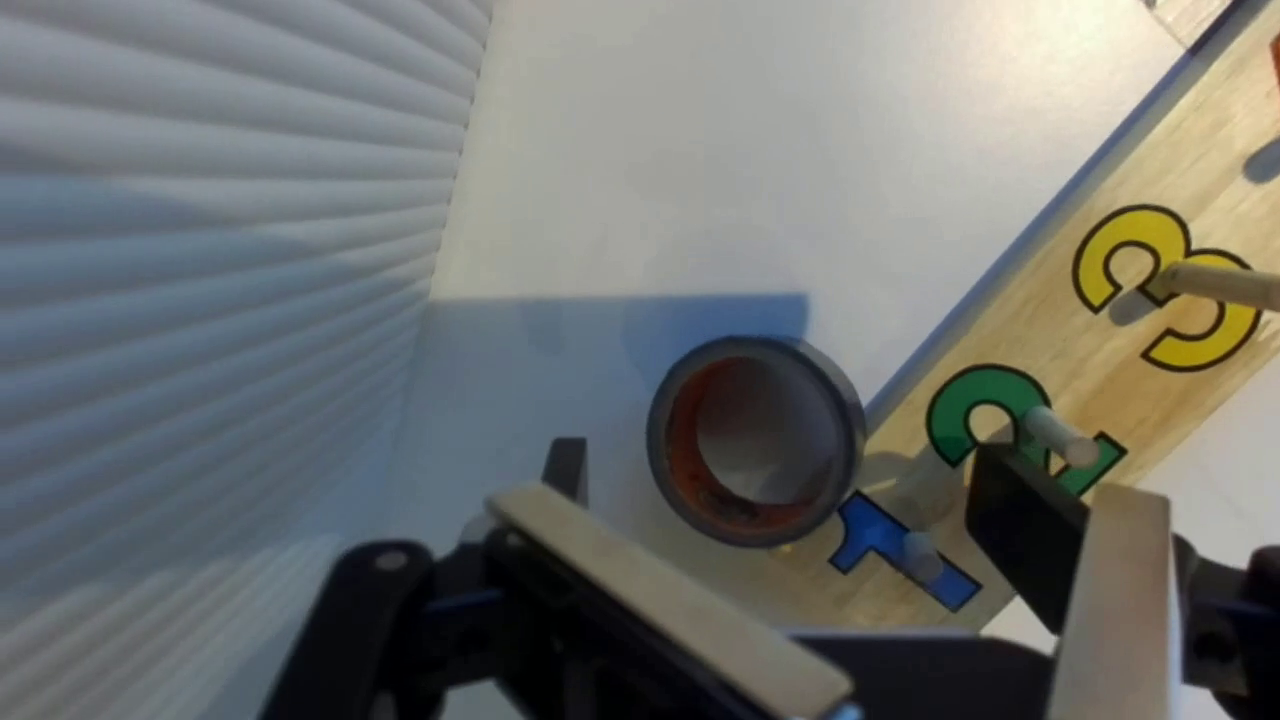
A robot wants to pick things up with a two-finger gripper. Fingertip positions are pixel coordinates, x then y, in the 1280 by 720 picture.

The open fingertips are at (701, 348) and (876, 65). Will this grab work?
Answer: No

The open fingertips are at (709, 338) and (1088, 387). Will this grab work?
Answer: No

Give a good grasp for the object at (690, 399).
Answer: [[613, 429], [904, 421]]

